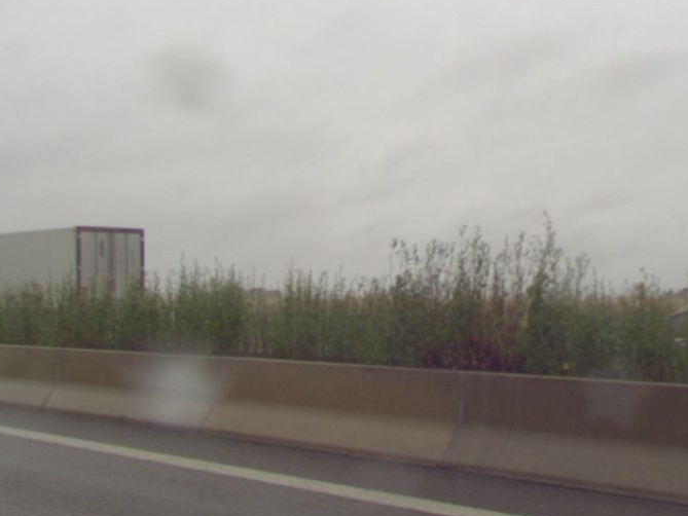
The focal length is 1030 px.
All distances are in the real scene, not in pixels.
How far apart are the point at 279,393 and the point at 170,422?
172 centimetres

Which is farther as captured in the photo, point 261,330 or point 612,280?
point 261,330

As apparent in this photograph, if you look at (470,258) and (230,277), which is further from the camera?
(230,277)

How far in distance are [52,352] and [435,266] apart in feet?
20.3

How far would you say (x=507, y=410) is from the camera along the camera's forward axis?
8162mm

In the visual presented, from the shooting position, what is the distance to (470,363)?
30.5ft

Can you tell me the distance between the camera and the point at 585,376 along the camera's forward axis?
336 inches

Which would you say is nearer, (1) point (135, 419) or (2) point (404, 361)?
(2) point (404, 361)

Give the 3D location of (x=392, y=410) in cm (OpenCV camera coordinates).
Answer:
(45, 132, 911)

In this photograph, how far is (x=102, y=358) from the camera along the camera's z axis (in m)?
13.0

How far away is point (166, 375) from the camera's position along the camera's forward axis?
11.9 metres

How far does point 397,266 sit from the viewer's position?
1006 cm

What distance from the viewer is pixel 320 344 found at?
1182 cm

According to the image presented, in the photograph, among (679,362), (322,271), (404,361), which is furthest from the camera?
(322,271)

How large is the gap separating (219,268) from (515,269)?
472 cm

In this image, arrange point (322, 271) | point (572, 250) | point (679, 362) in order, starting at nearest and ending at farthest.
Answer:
point (679, 362), point (572, 250), point (322, 271)

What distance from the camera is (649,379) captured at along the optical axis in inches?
320

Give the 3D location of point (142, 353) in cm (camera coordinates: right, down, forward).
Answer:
(-258, 121, 1384)

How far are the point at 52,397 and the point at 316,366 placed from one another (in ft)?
16.3

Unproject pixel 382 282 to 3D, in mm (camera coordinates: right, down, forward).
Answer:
(436, 257, 11153)

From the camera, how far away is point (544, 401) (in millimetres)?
7882

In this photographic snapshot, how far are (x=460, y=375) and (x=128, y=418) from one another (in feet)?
16.4

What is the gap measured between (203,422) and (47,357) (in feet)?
12.7
